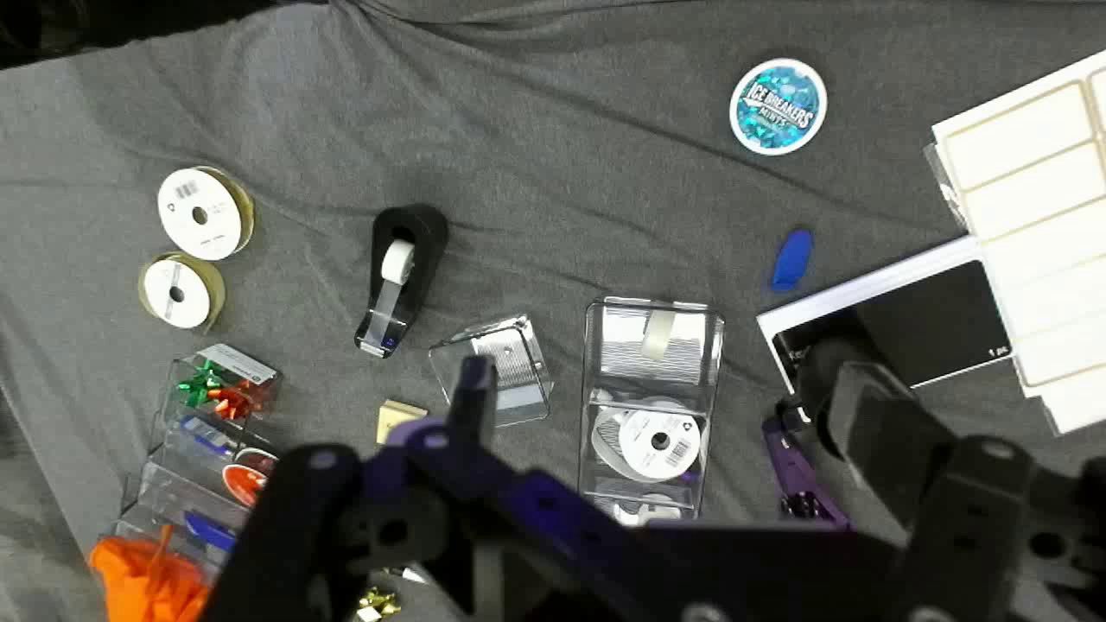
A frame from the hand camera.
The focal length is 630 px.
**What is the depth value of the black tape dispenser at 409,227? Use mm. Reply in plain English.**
The estimated depth of the black tape dispenser at 409,227 from the camera is 606 mm.

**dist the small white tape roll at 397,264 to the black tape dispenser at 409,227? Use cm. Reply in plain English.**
As the crow flies, the small white tape roll at 397,264 to the black tape dispenser at 409,227 is 4.0 cm.

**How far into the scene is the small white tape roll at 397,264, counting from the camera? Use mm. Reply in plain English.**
Relative to the camera, the small white tape roll at 397,264 sits at a depth of 621 mm.

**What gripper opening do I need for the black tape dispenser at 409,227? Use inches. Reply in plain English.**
The true width of the black tape dispenser at 409,227 is 2.3 in.

